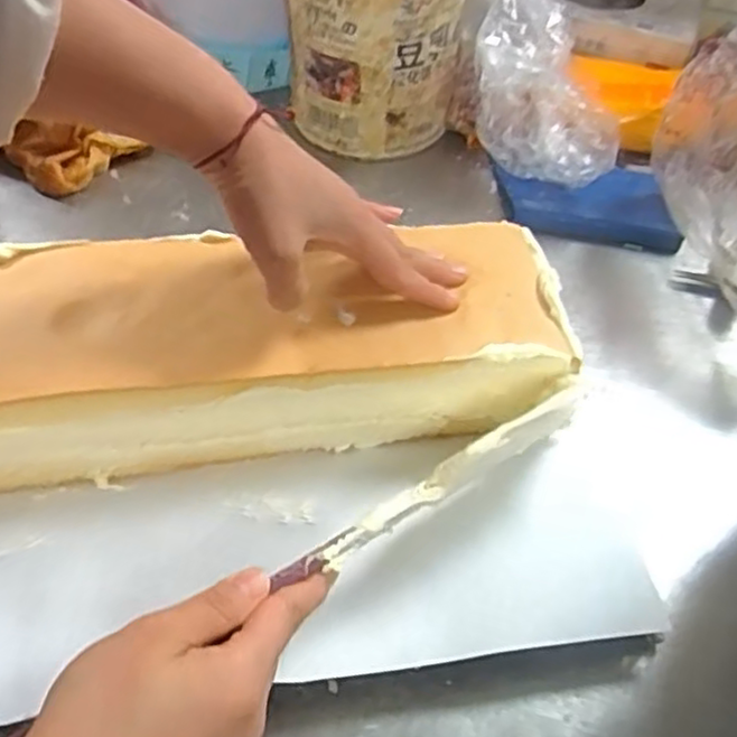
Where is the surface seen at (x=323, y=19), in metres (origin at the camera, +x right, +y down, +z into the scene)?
(-0.034, -0.261, 0.591)

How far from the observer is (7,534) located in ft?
1.324

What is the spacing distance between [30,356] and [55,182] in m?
0.280

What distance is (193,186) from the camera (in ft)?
2.118

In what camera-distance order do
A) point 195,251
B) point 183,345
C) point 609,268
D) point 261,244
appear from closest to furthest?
1. point 261,244
2. point 183,345
3. point 195,251
4. point 609,268

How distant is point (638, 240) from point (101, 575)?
0.451 m

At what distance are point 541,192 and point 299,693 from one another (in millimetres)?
431

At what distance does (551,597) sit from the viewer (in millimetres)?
391

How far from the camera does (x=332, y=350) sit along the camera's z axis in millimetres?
404

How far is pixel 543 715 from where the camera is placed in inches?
14.98

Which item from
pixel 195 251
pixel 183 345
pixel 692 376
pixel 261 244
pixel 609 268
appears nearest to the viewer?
pixel 261 244

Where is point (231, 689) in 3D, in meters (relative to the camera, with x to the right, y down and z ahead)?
(-0.051, 0.120, 0.286)

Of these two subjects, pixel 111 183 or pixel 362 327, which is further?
pixel 111 183

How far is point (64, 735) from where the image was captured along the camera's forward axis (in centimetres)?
26.1

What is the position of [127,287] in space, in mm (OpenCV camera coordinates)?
(-133, -44, 429)

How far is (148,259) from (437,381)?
17.9 centimetres

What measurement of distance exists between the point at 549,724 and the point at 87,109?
1.179 ft

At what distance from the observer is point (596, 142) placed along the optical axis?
56.6 cm

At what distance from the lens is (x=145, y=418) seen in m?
0.403

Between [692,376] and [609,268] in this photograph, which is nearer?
[692,376]

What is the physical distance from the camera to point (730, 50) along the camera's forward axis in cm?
51.1

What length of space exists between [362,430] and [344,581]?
88mm
